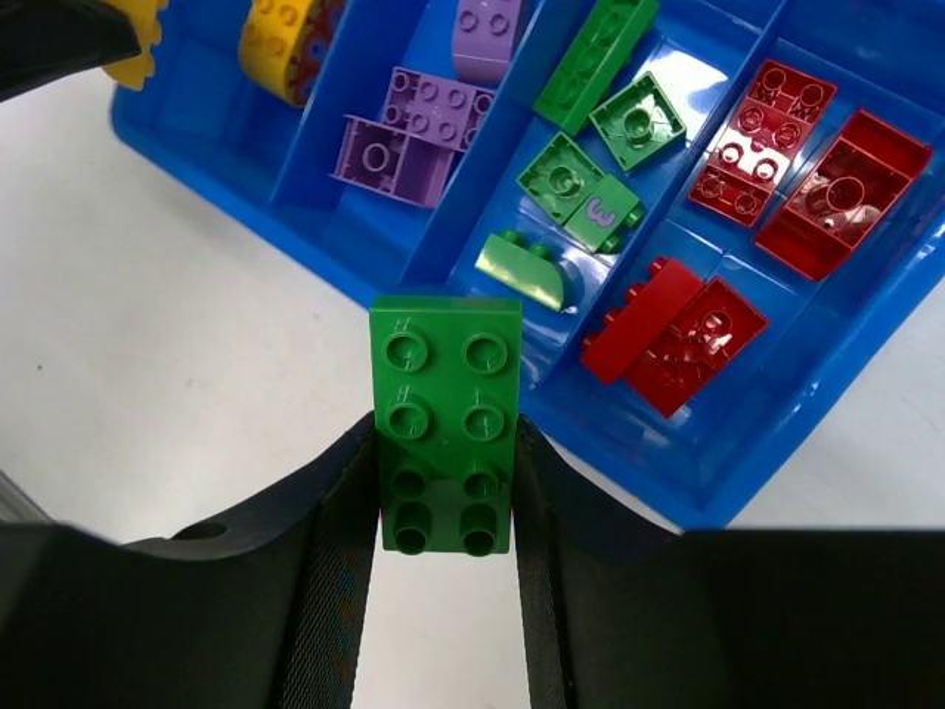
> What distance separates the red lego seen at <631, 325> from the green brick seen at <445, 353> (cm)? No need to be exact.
16
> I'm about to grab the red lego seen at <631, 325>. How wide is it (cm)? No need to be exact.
2
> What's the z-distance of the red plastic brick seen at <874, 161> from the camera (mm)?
215
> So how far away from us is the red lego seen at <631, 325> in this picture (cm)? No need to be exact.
26
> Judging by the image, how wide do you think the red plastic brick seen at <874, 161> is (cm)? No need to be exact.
3
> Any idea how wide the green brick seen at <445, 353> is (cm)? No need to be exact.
3
